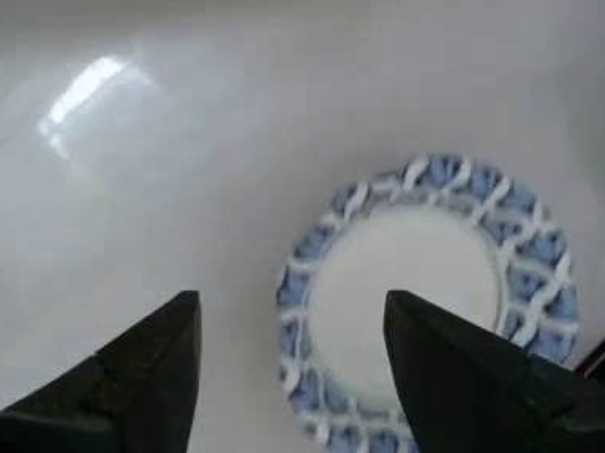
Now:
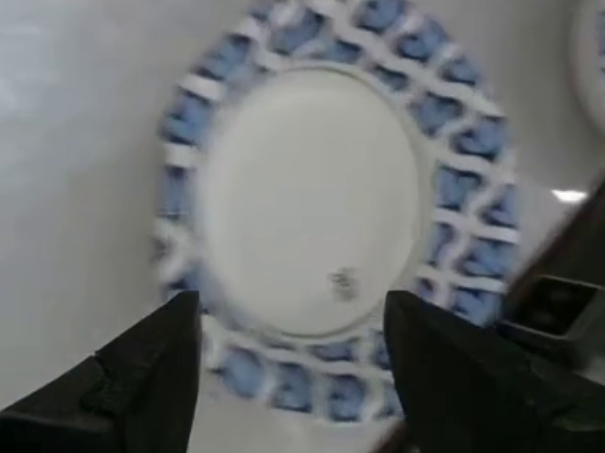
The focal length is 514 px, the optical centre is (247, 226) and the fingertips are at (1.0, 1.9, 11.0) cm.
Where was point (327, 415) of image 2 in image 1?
out of view
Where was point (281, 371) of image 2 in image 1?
[372, 440]
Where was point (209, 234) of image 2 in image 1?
[317, 320]
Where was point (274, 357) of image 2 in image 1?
[367, 429]
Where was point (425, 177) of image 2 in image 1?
[500, 277]
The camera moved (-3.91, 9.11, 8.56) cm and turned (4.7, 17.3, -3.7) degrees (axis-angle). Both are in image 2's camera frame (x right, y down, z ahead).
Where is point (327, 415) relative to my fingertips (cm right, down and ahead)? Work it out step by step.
Same point in image 1: out of view, so can't triangulate
Depth ≈ 21.8 cm
Right of the camera = (x - centre x) · depth / focal length = (327 - 247) · 21.8 / 514 = 3.4 cm
Down from the camera = (y - centre y) · depth / focal length = (415 - 226) · 21.8 / 514 = 8.0 cm
Offset = (right, down, depth) - fingertips = (3.4, 8.0, 21.8) - (1.0, 1.9, 11.0) = (2.4, 6.1, 10.8) cm
Between the fingers? no
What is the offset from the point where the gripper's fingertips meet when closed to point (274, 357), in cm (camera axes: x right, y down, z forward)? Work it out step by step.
Same point in image 1: (367, 429)
Lens distortion: small
With the camera's turn undone = (367, 429) rotated by (-4.7, -17.3, 3.7) degrees = (196, 477)
Disparity in y = 477 - 357 = 120 px
Pixels from centre = 477 - 226 = 251 px
Depth = (focal length · move down - pixels from centre · move ahead) / disparity = (514 · 9.11 - 251 · 8.56) / 120 = (4682.54 - 2148.56) / 120 = 2533.98 / 120 = 21.1 cm
Right of the camera = (x - centre x) · depth / focal length = (274 - 247) · 21.1 / 514 = 1.1 cm
Down from the camera = (y - centre y) · depth / focal length = (357 - 226) · 21.1 / 514 = 5.4 cm
Offset = (right, down, depth) - fingertips = (1.1, 5.4, 21.1) - (1.0, 1.9, 11.0) = (0.1, 3.5, 10.1) cm
Between the fingers? no
